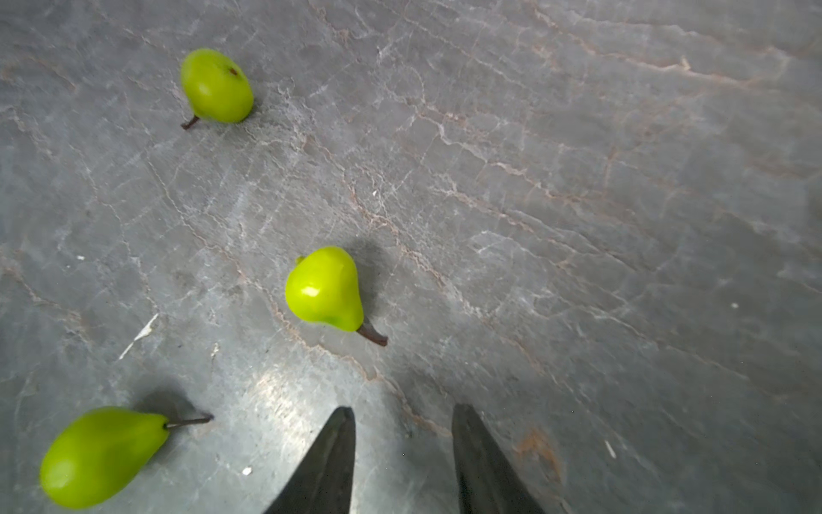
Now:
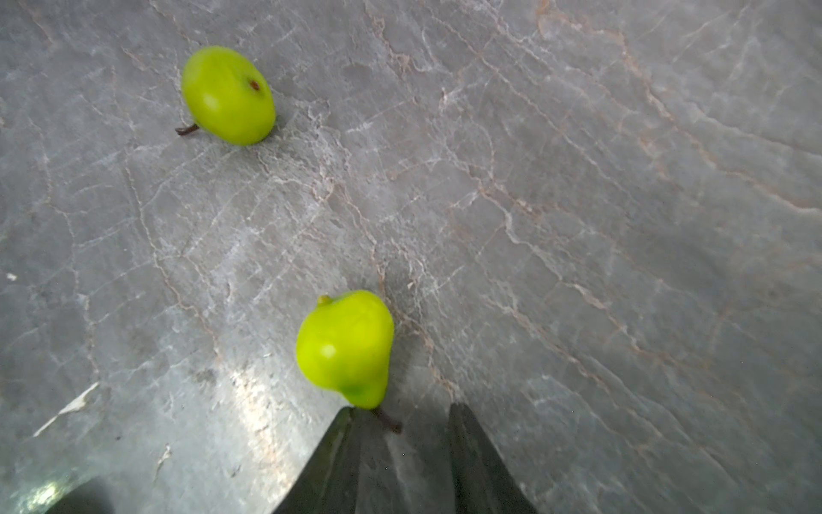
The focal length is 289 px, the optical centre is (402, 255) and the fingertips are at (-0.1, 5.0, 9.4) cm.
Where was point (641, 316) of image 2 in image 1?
[550, 173]
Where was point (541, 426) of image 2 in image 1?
[485, 266]
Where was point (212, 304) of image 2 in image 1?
[230, 241]
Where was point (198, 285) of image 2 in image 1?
[218, 230]
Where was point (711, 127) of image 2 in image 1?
[588, 25]
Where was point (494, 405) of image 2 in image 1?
[449, 260]
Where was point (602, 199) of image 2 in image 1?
[510, 97]
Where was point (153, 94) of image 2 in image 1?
[158, 105]
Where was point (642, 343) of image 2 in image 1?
[554, 192]
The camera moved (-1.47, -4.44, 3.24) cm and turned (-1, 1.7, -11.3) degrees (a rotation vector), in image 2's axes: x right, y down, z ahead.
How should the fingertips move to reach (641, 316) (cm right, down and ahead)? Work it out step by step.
Match in image 1: (550, 173)
Lens distortion: small, but non-square pixels can throw off triangulation
Depth by eye ~ 10.3 cm
Right of the camera = (x - centre x) * depth / focal length = (641 - 402) * 10.3 / 289 = 8.5 cm
Down from the camera = (y - centre y) * depth / focal length = (316 - 255) * 10.3 / 289 = 2.2 cm
From the fingertips = (right, down, depth) - fingertips = (8.5, 2.2, 10.3) - (-0.1, 5.0, 9.4) = (8.6, -2.8, 0.9) cm
Would closing now pinch that exact spot? no
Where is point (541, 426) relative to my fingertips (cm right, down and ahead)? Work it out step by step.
Match in image 1: (485, 266)
Lens distortion: small
Without the rotation = (485, 266) rotated by (1, -1.7, 11.3) degrees = (473, 276)
Parallax in y = 276 - 426 = -150 px
Pixels from centre = 276 - 255 = 21 px
Depth = (focal length * move down - pixels from centre * move ahead) / parallax = (289 * (-4.44) - 21 * 3.24) / (-150) = (-1283.16 - 68.04) / (-150) = -1351.2 / (-150) = 9.0 cm
Right of the camera ~ 4.4 cm
Down from the camera ~ 5.0 cm
From the fingertips = (right, down, depth) - fingertips = (4.4, 5.0, 9.0) - (-0.1, 5.0, 9.4) = (4.5, 0.0, -0.4) cm
Would closing now pinch that exact spot? maybe
